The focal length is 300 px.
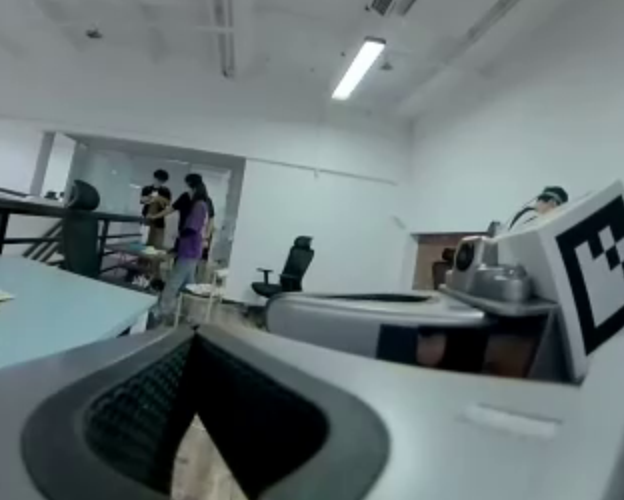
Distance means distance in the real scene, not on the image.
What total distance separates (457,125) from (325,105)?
1850mm

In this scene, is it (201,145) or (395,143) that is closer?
(201,145)

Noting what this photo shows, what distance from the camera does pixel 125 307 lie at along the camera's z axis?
0.957 m

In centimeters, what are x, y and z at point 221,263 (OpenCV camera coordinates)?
(-144.6, 24.4, 485.7)

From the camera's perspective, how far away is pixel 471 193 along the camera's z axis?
3.679 metres

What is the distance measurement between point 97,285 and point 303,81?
420.9 centimetres

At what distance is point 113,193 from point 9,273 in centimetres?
469.7

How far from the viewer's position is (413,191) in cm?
474.9

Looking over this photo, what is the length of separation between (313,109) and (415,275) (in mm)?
2817

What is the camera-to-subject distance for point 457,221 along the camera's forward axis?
3876mm

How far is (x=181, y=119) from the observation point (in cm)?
382.3

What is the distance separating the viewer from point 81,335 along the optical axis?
0.636 m

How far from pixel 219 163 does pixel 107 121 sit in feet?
6.323

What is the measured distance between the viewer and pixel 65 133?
352.5 cm

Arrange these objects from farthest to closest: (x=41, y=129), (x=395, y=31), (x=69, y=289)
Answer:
(x=41, y=129)
(x=395, y=31)
(x=69, y=289)

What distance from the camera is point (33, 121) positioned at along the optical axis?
10.283 ft

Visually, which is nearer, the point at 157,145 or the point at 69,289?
the point at 69,289

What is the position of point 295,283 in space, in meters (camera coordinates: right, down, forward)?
(-0.198, 0.405, 3.851)

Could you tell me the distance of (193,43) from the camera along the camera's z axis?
331.3cm

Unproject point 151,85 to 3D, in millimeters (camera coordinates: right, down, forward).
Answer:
(-2293, -2474, 3628)

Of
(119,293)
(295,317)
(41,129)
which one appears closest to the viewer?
(295,317)

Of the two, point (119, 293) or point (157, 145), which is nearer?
point (119, 293)

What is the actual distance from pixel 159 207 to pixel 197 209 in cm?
127.9
